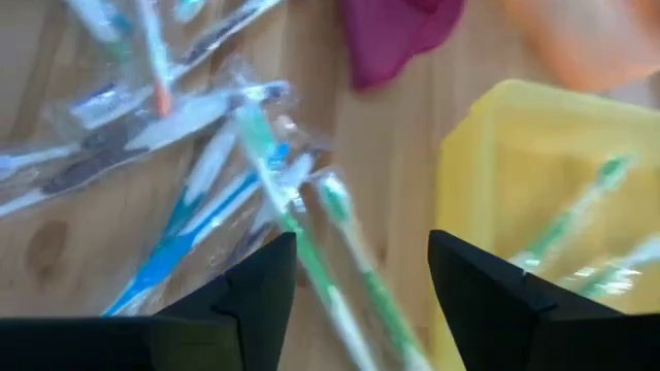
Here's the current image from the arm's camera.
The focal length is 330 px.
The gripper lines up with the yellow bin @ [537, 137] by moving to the right.
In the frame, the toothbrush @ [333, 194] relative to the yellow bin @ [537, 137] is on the left.
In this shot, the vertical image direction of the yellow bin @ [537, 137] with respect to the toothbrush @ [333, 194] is up.
